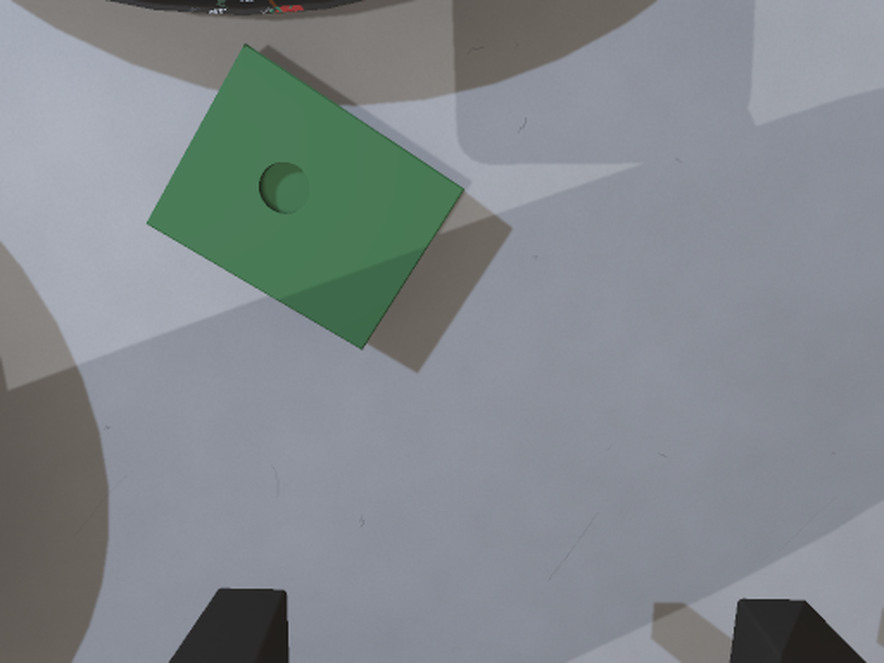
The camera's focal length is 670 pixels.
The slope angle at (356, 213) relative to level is 0°.
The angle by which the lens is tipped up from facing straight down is 15°.
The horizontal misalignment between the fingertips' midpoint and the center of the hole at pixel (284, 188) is 0.07 m.
